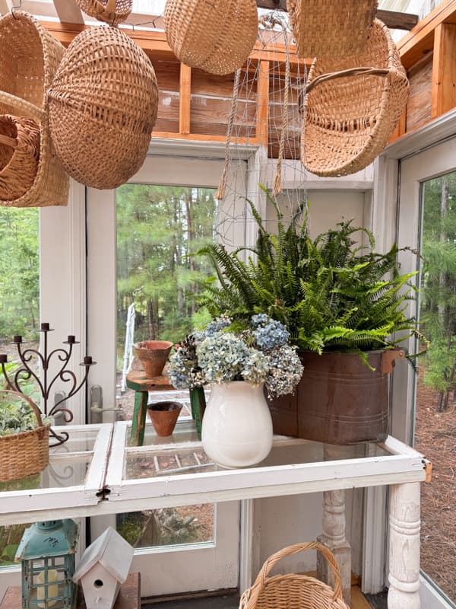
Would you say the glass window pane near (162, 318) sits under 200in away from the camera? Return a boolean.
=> true
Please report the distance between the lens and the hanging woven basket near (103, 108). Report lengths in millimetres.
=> 1727
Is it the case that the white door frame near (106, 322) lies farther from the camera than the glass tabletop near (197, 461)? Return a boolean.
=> true
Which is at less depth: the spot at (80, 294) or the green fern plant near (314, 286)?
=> green fern plant near (314, 286)
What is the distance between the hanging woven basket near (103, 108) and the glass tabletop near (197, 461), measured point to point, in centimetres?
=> 105.4
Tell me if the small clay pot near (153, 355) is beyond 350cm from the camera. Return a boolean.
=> false
